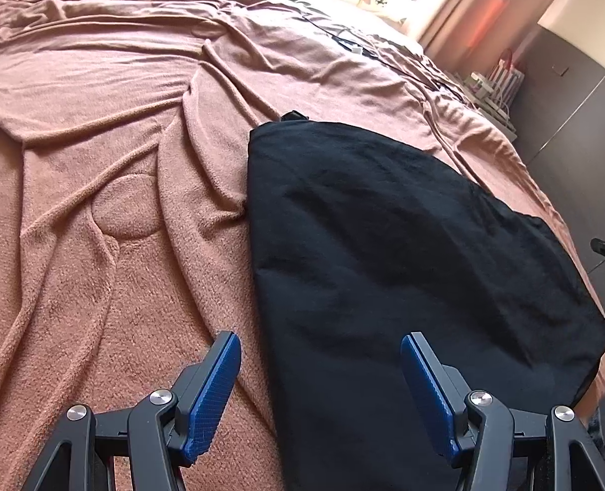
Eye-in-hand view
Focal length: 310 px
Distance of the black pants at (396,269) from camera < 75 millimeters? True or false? false
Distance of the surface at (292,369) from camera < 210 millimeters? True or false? true
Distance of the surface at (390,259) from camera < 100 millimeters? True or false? false
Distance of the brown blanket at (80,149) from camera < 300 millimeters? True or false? true
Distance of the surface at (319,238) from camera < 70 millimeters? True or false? false
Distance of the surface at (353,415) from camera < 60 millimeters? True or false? false
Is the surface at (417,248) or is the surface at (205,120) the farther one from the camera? surface at (205,120)
